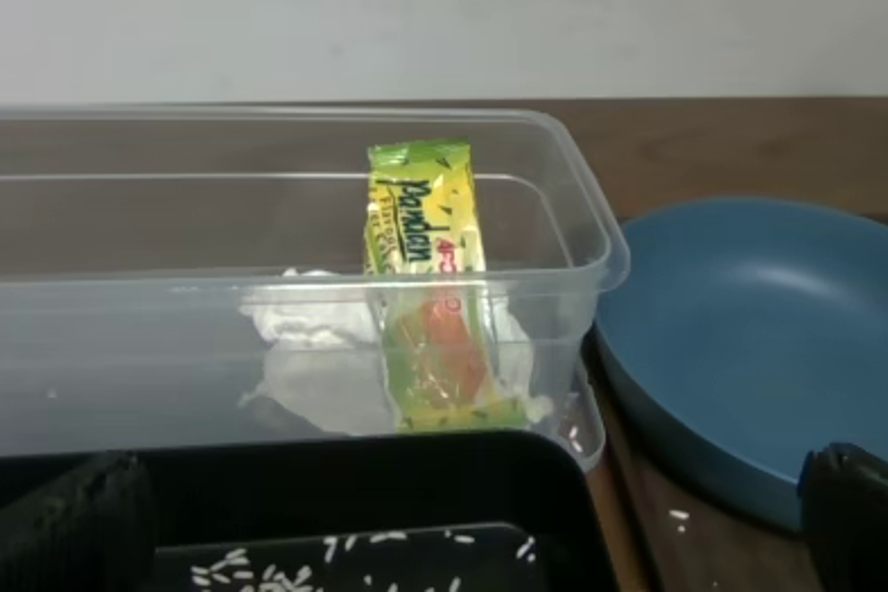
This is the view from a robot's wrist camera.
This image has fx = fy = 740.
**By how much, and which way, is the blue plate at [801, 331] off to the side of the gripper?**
168 millimeters right

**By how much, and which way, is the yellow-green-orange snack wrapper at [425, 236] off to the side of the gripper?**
20 millimeters left

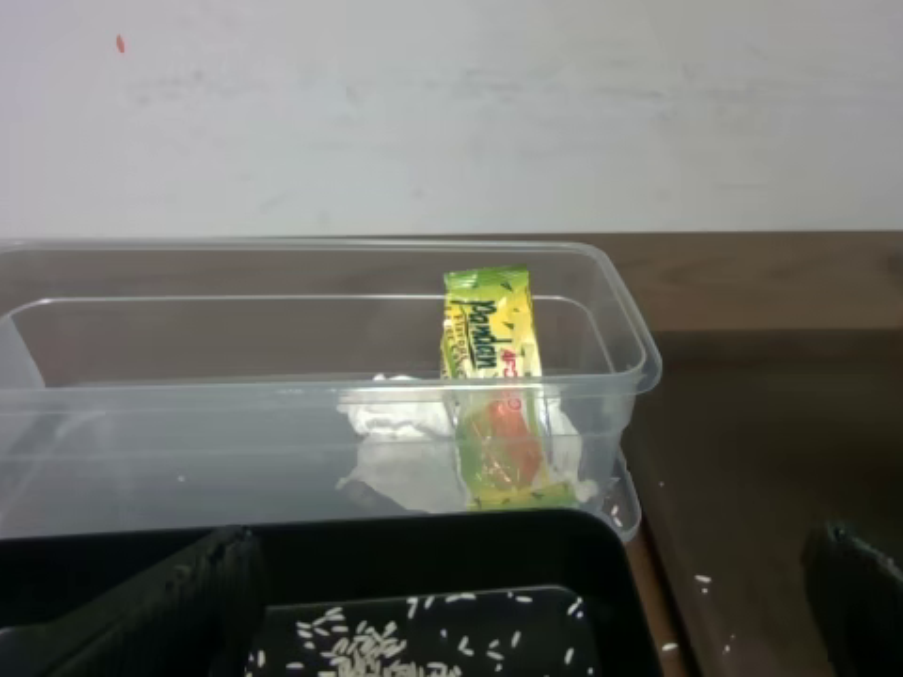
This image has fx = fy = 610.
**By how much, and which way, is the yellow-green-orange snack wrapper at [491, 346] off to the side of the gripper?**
20 millimeters left

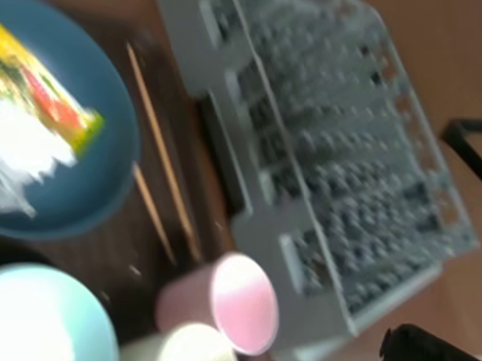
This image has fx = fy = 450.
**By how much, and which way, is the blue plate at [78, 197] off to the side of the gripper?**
80 millimeters left

